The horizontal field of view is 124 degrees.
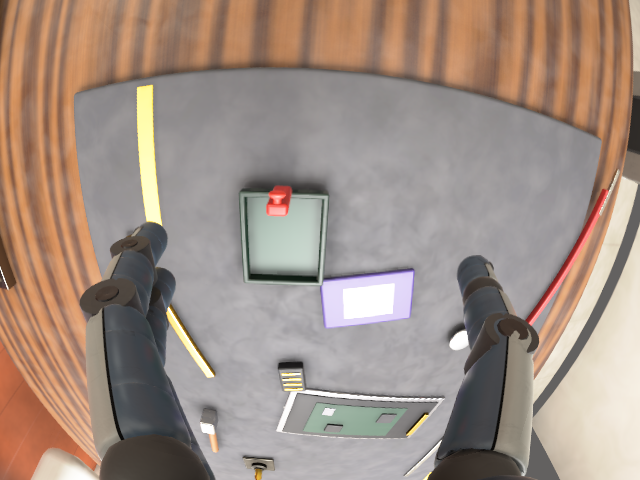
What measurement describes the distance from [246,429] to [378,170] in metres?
0.507

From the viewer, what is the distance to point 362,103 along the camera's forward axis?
25.9cm

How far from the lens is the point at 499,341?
71 mm

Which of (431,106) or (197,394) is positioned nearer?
(431,106)

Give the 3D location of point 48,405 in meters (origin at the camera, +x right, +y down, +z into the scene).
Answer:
(-0.814, 0.496, 0.514)

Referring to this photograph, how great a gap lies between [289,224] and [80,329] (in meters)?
0.431

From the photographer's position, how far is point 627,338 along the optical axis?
3.992 ft

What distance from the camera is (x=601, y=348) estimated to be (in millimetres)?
1456

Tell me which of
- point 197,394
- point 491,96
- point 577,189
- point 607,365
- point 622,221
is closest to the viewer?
point 491,96

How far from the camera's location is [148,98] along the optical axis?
0.790 ft

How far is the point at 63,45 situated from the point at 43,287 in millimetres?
383

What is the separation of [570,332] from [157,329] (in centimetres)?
246.4

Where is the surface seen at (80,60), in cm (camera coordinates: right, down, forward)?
(-28.4, -21.3, 22.1)

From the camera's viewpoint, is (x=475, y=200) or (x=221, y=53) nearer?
(x=221, y=53)

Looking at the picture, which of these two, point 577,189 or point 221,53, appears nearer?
point 221,53

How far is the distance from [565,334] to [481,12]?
2.265m

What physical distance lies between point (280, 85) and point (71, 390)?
0.783 meters

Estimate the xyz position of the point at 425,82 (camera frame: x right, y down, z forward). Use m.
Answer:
(0.105, -0.157, 0.252)

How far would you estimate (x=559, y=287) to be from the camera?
1.206 feet

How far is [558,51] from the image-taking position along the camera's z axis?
235 mm

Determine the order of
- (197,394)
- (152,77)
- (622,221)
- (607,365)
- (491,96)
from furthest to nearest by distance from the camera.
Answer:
(607,365)
(622,221)
(197,394)
(491,96)
(152,77)

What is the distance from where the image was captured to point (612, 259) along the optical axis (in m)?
1.301

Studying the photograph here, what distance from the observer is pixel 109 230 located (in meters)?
0.298
